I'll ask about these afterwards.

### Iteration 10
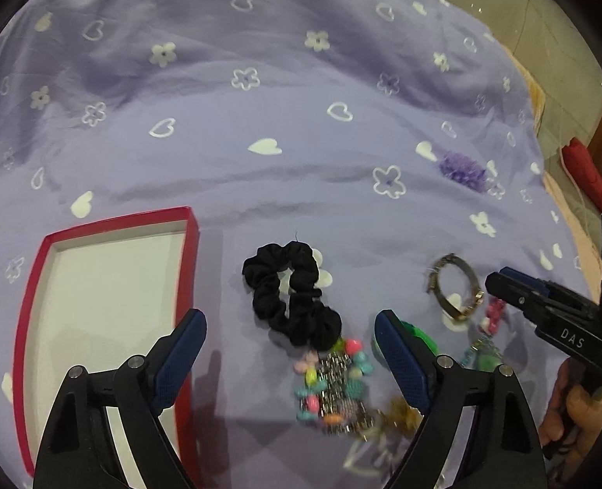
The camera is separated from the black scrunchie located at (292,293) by 16 cm.
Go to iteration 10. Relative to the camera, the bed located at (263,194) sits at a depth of 22 cm.
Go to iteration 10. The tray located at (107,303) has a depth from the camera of 15 cm.

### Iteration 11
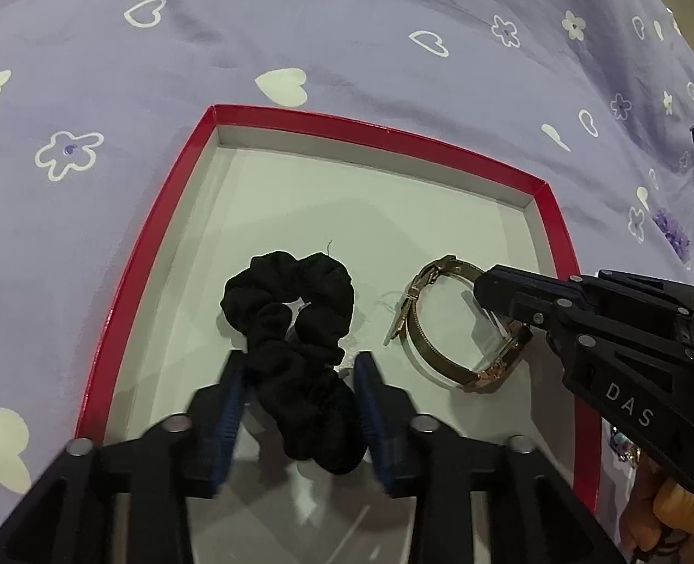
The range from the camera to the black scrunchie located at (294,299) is 13 cm.
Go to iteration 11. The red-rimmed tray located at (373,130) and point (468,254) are 8 cm apart.

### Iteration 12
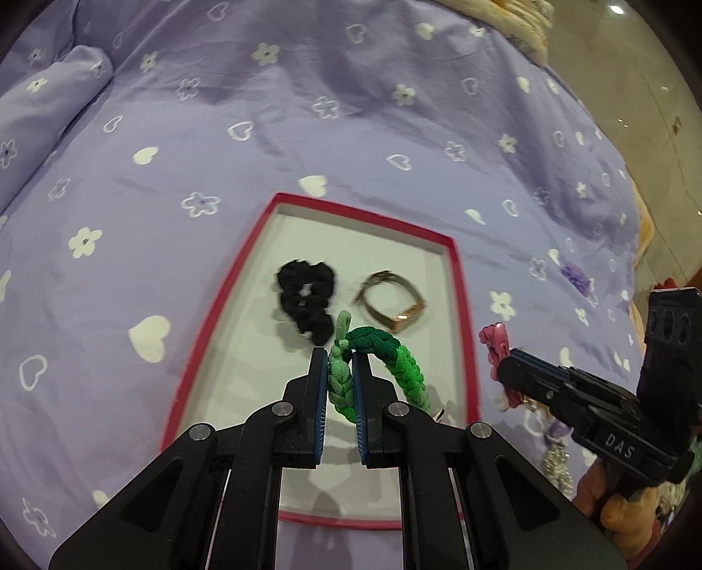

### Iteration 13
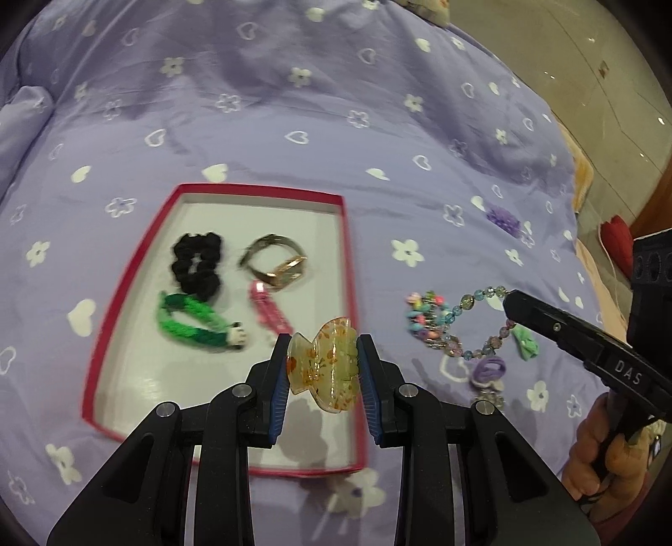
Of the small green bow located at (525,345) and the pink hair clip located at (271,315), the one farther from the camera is the small green bow.

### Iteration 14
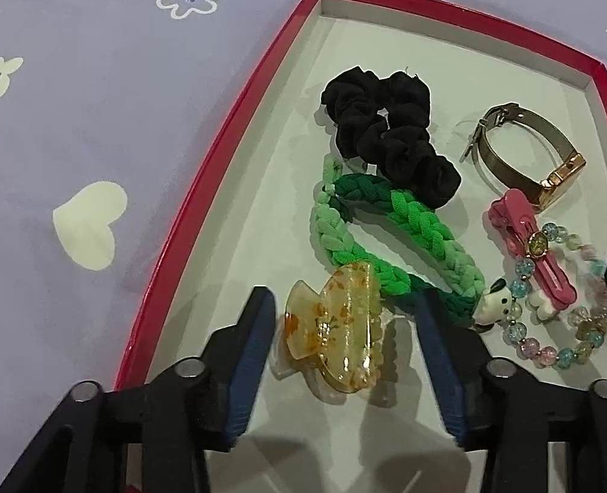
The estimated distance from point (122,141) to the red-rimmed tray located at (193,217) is 6 cm.
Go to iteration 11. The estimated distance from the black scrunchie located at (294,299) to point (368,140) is 10 cm.
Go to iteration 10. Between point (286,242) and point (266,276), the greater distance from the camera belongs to point (286,242).
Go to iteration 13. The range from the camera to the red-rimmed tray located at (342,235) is 27 cm.
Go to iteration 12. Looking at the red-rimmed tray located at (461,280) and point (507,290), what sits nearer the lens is the red-rimmed tray located at (461,280).
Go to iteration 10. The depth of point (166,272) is 18 cm.
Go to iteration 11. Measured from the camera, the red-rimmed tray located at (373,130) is 17 cm away.
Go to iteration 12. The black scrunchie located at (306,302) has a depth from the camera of 21 cm.
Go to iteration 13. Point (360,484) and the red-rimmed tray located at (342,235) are 23 cm apart.
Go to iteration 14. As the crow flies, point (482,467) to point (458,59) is 22 cm.
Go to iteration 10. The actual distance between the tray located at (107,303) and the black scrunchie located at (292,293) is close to 16 cm.
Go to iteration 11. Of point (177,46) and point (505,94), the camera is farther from point (505,94).
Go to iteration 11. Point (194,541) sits 9 cm from the camera.
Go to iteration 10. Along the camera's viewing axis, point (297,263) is 17 cm out.
